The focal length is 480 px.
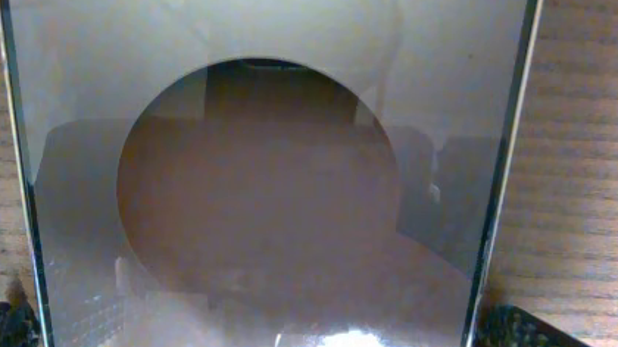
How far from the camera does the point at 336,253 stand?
8.5 cm

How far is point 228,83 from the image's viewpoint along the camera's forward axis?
0.07 metres

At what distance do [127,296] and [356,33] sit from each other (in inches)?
2.37

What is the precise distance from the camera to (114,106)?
7.2 cm

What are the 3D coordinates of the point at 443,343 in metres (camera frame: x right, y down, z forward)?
(0.025, 0.032, 0.094)

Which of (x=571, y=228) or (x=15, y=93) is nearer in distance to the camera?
(x=15, y=93)

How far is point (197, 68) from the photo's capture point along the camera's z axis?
0.07m

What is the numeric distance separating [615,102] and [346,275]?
0.06 m

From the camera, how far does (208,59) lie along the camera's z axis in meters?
0.07

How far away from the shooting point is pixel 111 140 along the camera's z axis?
0.07 meters

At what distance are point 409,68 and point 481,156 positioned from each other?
20 millimetres

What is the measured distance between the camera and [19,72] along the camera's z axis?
0.07m

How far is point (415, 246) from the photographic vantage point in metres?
0.09

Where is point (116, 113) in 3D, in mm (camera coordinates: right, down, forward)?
(-30, -9, 73)

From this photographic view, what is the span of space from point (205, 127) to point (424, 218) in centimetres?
4.0

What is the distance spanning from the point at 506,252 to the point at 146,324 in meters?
0.07

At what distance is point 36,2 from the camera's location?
2.58 inches

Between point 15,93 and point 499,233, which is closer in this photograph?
point 15,93

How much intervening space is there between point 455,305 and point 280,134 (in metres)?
0.05

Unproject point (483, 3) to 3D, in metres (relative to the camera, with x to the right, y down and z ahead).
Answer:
(0.026, -0.025, 0.073)
